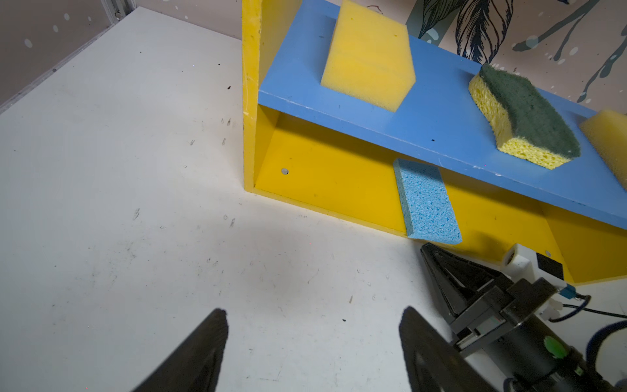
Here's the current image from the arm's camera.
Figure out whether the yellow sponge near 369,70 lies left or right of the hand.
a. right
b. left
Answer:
a
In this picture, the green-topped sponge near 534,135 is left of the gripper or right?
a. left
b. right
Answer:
b
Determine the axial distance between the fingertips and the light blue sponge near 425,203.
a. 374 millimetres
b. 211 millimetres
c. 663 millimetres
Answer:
b
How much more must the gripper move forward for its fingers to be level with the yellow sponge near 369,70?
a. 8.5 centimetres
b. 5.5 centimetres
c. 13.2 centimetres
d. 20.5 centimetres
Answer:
c
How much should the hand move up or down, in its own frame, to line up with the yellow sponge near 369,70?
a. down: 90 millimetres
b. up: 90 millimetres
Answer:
b
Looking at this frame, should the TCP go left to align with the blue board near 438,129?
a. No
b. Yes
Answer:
a
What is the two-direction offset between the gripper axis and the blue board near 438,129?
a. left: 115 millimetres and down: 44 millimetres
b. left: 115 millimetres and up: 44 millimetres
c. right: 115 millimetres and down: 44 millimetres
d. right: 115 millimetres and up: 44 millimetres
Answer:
d
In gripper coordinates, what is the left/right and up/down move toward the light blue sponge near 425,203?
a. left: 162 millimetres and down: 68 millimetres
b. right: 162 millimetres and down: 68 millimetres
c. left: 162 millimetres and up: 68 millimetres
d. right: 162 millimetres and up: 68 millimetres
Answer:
b
